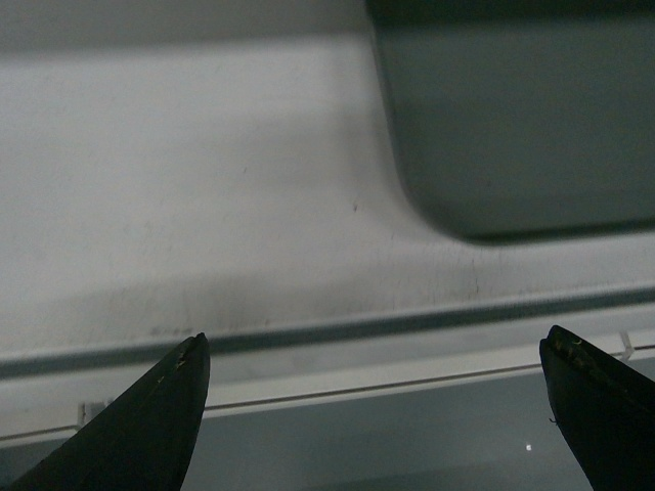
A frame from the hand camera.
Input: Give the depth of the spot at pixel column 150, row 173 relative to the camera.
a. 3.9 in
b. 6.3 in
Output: b
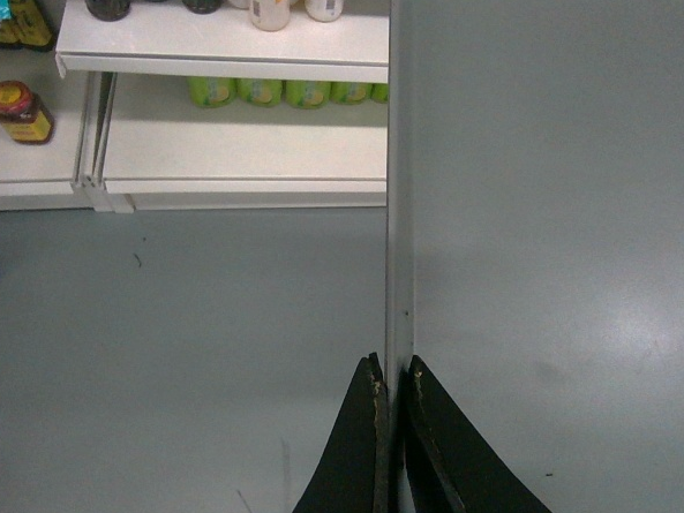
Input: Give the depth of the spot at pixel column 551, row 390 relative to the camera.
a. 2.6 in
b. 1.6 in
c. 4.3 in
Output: c
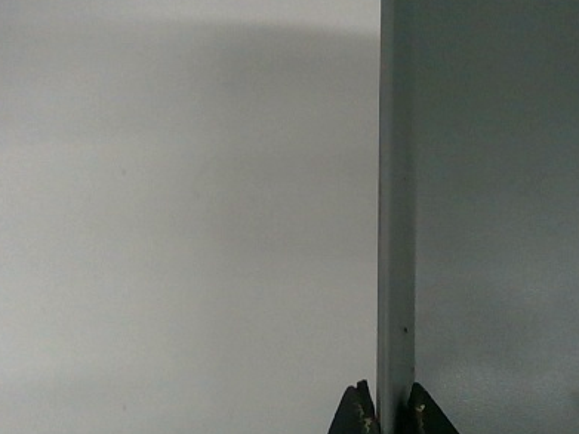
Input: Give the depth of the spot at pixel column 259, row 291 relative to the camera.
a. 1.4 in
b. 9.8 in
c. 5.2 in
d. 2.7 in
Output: b
